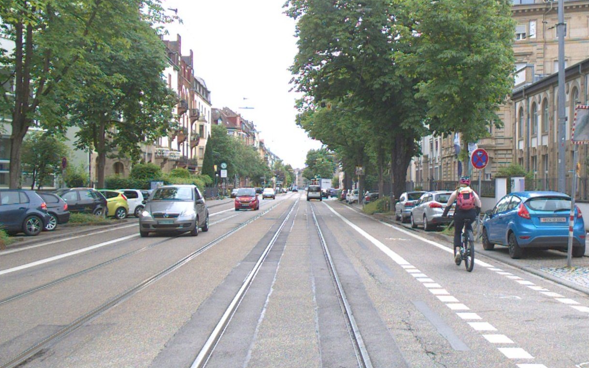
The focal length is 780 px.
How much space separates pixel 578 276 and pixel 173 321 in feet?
26.3

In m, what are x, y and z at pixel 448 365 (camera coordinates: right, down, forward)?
(1.36, 1.53, 6.77)

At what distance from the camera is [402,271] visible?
1432cm

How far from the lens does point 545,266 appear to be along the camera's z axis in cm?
1534

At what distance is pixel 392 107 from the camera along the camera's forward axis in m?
42.0

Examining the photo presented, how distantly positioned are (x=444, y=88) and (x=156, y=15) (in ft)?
48.8

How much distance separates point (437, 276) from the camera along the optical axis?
13318mm

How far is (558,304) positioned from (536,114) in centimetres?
4244

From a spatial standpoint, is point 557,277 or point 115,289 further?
point 557,277

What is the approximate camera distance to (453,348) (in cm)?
751

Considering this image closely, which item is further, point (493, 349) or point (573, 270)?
point (573, 270)

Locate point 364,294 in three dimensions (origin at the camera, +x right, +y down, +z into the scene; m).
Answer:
(1.01, 1.51, 11.14)

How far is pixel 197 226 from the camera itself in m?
25.1

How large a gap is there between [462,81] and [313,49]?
1476cm

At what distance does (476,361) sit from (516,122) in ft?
167

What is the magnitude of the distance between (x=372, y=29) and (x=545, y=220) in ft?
82.1

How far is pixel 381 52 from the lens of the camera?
135 ft

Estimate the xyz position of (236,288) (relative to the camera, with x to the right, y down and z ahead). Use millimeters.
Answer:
(-861, 1497, 11781)

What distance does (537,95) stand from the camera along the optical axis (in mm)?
50578

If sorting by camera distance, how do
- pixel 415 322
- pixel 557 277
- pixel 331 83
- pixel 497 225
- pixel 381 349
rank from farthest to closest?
pixel 331 83
pixel 497 225
pixel 557 277
pixel 415 322
pixel 381 349

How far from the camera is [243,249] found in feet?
62.4

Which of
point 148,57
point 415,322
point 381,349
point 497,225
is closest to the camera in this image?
point 381,349

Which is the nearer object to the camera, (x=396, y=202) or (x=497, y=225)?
(x=497, y=225)
